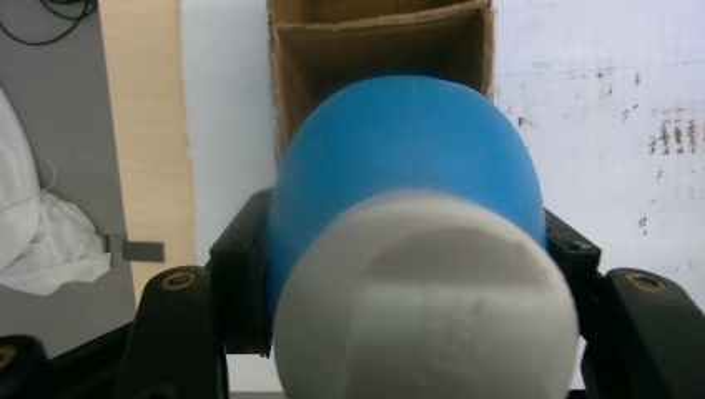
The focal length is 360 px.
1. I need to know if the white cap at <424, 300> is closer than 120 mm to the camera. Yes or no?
yes
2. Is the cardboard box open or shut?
Open at the top
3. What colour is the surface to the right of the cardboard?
White with dark marks
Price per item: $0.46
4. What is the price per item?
The price per item is $0.46.
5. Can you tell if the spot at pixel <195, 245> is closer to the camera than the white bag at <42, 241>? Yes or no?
yes
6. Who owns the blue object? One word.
Unknown
